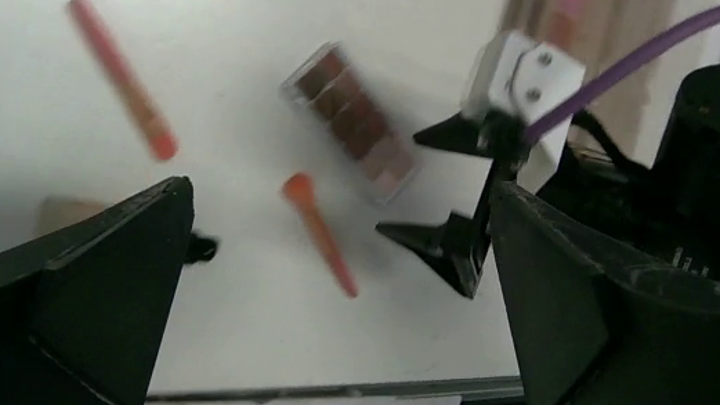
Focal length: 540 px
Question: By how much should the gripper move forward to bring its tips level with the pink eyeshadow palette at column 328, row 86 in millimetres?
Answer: Looks like 189 mm.

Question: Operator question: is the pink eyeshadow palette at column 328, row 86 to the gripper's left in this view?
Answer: yes

